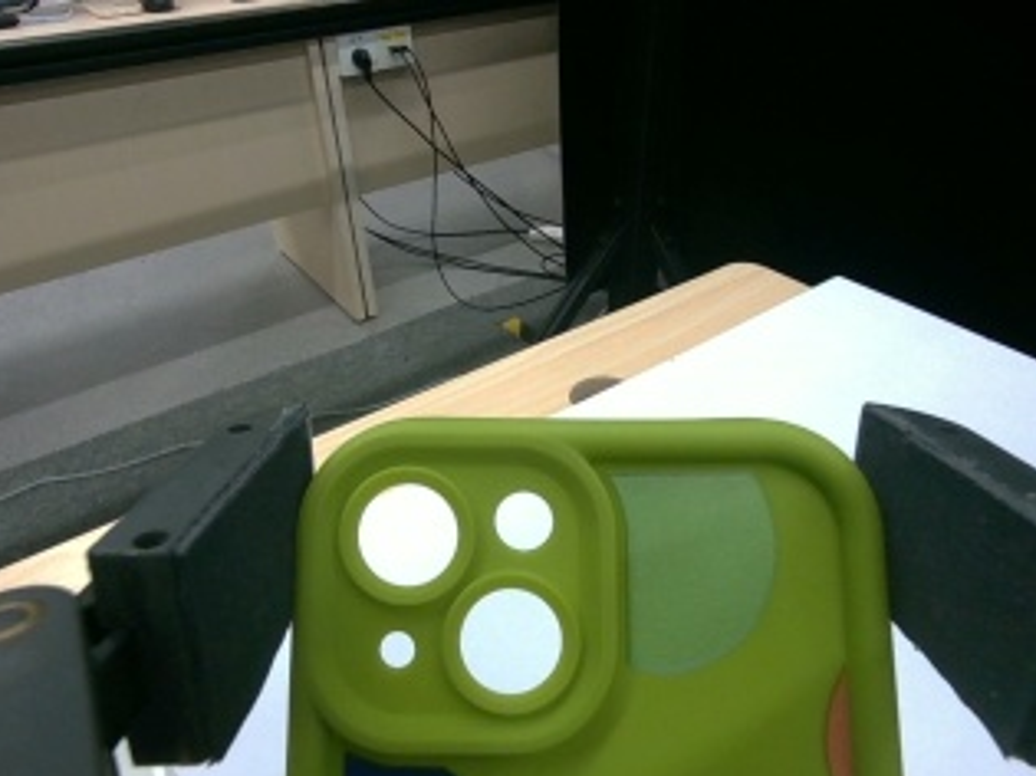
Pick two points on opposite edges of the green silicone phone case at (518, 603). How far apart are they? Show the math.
Real span ≈ 6.6 cm
Edges: (297, 603), (886, 603)
Span in pixels = 886 - 297 = 589 px
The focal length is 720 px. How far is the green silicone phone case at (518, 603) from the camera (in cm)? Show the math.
Depth = focal length · real span / span in pixels = 720 · 6.6 / 589 = 8.1 cm
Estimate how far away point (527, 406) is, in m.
0.510
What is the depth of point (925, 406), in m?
0.459
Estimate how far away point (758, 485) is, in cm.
8.1
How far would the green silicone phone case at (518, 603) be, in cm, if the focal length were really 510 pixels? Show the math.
Depth = focal length · real span / span in pixels = 510 · 6.6 / 589 = 5.7 cm
